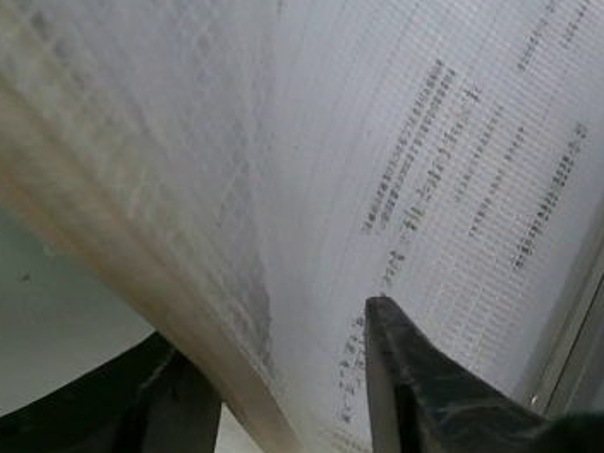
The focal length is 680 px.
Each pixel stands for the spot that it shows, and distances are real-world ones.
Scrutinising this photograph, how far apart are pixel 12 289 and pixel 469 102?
0.509 ft

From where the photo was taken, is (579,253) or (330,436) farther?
(579,253)

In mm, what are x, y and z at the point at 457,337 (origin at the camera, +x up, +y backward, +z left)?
(-38, -229, -53)

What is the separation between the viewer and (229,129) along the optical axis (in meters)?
0.189

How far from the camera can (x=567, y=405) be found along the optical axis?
22.1cm

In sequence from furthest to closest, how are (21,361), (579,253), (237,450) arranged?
(579,253), (237,450), (21,361)

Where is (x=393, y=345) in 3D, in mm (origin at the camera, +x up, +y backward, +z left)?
(-19, -108, -15)

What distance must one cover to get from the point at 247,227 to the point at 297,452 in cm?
6.8

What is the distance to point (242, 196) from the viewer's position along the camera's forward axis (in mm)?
192

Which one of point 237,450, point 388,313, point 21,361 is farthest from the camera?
point 237,450

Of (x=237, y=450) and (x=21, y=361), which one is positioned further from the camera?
(x=237, y=450)

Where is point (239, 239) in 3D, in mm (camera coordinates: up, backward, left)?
(-4, -188, 17)

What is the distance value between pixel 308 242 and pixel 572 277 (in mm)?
105

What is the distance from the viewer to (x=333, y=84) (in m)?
0.213

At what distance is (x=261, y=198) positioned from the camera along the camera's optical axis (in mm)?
202

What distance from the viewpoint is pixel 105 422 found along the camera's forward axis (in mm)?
77

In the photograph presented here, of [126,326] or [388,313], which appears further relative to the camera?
[126,326]

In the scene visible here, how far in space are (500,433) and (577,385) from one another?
0.168 m

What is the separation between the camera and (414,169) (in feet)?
0.731

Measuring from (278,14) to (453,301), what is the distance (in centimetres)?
11.0

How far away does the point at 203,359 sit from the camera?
121 millimetres

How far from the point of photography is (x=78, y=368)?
0.189 meters

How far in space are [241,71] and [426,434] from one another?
143 millimetres
